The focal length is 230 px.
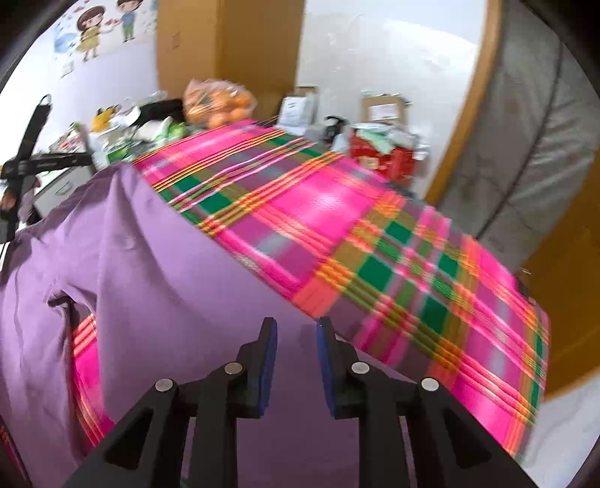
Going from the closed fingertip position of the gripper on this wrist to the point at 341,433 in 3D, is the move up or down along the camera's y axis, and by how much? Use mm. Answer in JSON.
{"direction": "down", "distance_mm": 83}

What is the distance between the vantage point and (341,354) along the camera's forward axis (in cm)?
8.8

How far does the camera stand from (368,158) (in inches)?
35.72

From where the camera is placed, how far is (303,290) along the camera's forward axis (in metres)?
0.204

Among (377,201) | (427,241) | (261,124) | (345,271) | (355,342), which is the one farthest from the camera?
(261,124)

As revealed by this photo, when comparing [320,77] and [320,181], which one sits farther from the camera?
[320,77]

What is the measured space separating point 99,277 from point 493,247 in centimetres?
178.3

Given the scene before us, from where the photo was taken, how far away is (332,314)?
193 millimetres

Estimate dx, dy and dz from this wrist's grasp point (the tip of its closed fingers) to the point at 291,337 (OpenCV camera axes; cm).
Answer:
(-0.6, 2.0, 4.1)

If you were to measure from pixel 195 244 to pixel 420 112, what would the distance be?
3.775 ft

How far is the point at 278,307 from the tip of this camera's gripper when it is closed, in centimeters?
5.7

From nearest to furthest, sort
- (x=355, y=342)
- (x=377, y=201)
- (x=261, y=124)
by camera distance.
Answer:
1. (x=355, y=342)
2. (x=377, y=201)
3. (x=261, y=124)

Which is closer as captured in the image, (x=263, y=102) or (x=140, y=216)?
(x=140, y=216)

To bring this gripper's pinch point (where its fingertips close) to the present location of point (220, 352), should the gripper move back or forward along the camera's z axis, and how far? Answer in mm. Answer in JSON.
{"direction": "forward", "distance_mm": 25}

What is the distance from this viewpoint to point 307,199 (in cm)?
28.7

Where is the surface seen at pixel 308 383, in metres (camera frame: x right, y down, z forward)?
(0.007, 0.086, 0.150)

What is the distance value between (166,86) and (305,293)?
1645mm

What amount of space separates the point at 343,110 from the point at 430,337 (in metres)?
1.291

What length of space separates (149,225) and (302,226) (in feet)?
0.586

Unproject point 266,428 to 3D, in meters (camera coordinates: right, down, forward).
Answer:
(-0.022, 0.112, 0.127)

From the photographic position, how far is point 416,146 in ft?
2.635

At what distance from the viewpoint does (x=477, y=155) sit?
90.9 centimetres

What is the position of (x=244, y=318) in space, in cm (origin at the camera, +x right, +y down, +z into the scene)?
(-4.2, 4.3, 17.4)

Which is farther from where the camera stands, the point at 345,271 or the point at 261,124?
the point at 261,124

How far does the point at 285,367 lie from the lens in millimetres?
156

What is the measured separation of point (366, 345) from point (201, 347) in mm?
131

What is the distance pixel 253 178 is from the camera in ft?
1.007
